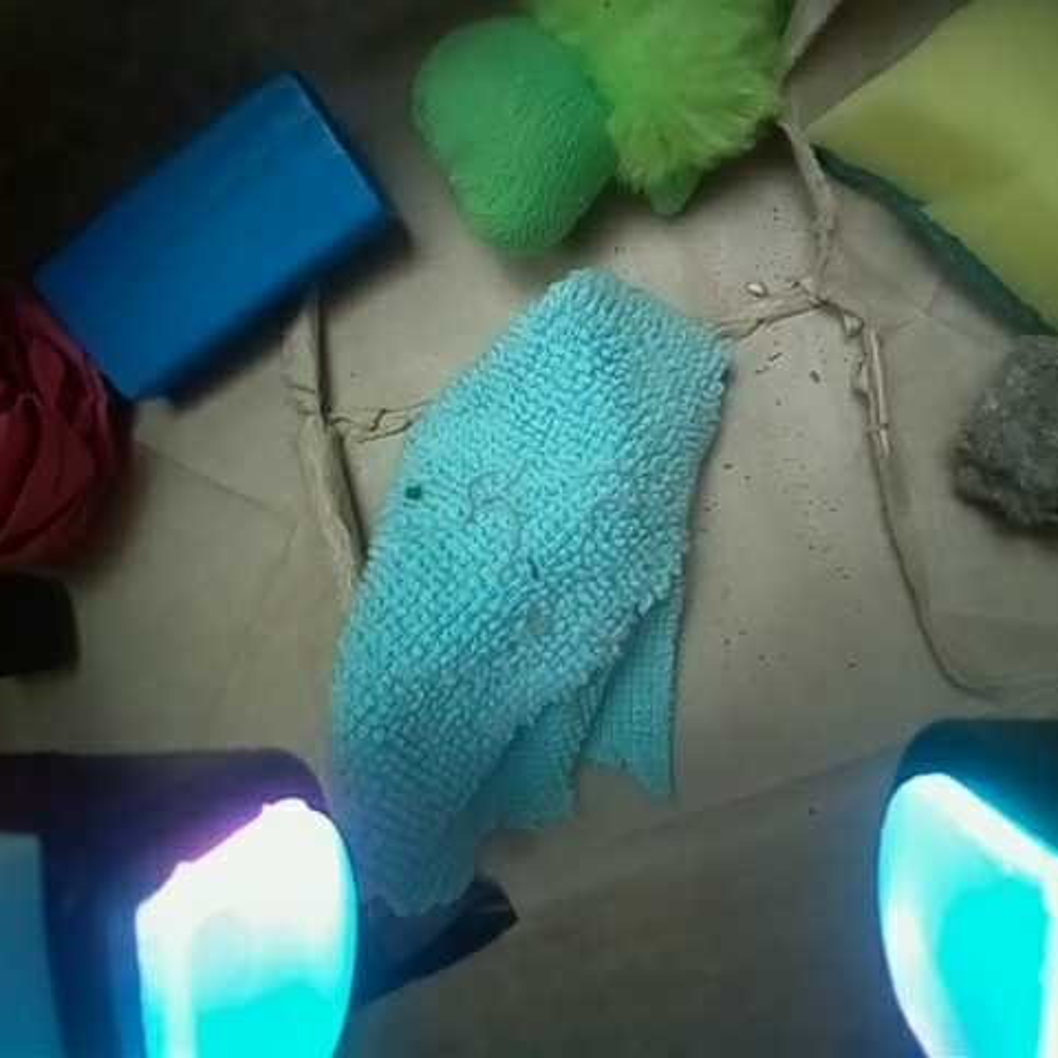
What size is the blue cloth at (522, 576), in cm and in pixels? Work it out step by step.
Real size ≈ 9.7 cm
Opposite edges: (490, 828), (561, 282)
Apparent size = sqrt((561 - 490)^2 + (828 - 282)^2) = 551 px
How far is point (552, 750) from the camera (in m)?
0.131
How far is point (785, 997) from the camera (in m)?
0.132
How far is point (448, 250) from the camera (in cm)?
14.5
